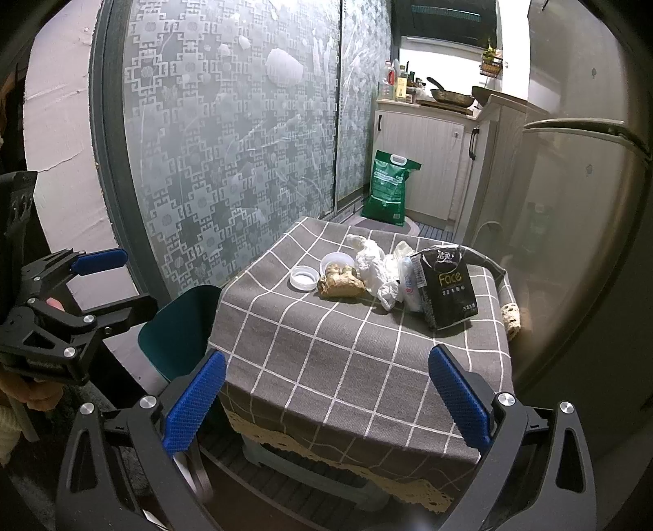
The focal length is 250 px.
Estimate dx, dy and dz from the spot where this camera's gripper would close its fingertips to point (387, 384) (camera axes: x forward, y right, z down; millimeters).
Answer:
(44, 45, 46)

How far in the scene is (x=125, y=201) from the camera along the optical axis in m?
0.368

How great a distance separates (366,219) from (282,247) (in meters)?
1.244

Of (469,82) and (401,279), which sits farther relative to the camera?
(469,82)

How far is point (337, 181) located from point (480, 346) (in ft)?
3.639

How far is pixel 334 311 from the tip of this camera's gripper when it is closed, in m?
0.098

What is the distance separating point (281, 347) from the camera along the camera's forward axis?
0.658 feet

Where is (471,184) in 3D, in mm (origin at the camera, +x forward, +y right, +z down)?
(721, 507, -313)

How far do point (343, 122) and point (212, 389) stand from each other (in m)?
1.295

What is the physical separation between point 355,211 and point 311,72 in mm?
869

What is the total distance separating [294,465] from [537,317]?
1.301 feet

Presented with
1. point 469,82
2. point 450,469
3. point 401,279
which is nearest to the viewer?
point 450,469

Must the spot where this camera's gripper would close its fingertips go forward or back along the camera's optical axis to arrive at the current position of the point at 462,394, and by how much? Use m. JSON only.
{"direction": "back", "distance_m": 0.056}

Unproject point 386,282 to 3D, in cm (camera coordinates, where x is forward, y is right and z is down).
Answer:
(23.7, 5.8, 0.7)

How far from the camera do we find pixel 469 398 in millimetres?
68

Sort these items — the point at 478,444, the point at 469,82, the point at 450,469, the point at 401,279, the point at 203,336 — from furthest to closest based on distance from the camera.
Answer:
the point at 469,82
the point at 203,336
the point at 401,279
the point at 450,469
the point at 478,444

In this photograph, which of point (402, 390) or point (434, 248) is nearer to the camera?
point (402, 390)

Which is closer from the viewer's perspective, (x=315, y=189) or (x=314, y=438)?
(x=314, y=438)

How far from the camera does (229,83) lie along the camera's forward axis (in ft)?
1.523

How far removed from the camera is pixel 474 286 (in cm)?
25.8

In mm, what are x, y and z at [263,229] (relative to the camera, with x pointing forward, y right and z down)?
(826, -210, -156)

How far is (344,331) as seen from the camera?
0.198 meters

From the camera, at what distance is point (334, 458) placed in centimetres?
19.0

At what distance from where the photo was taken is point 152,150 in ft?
1.264

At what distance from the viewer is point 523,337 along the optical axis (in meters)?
0.198

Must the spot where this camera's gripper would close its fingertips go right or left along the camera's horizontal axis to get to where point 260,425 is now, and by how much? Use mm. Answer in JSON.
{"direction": "left", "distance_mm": 66}

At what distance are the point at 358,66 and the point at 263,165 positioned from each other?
0.900 meters
